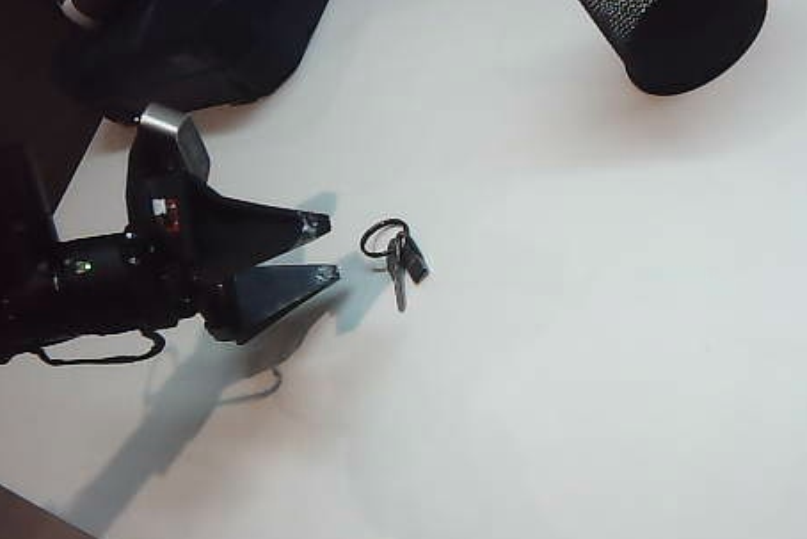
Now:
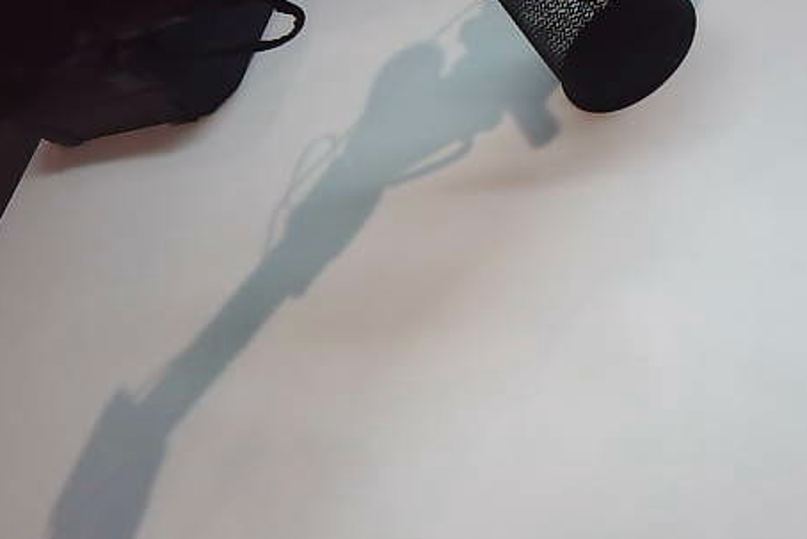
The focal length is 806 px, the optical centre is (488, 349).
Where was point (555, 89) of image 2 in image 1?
[621, 71]
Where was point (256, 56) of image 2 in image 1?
[316, 37]
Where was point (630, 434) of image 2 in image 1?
[686, 426]
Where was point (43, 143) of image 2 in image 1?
[107, 122]
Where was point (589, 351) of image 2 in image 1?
[646, 339]
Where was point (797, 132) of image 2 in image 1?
out of view
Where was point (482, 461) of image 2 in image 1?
[534, 448]
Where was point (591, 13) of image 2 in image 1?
out of view
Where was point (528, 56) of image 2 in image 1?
[591, 38]
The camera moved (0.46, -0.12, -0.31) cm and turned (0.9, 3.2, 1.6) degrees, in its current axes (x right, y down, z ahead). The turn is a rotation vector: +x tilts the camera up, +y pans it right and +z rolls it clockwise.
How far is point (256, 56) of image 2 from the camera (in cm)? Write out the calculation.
Same point in image 1: (316, 37)
Lens distortion: small
With the camera's turn undone = (316, 37) rotated by (-0.9, -3.2, -1.6) degrees = (261, 53)
Shift in x = 261 − 256 = 5 px, too small to triangulate
Depth by eye ≈ 74.9 cm
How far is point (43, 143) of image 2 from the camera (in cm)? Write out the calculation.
Same point in image 1: (107, 122)
Lens distortion: small
With the camera's turn undone = (107, 122) rotated by (-0.9, -3.2, -1.6) degrees = (46, 141)
Shift in x = 46 − 43 = 3 px, too small to triangulate
Depth by eye ≈ 99.5 cm
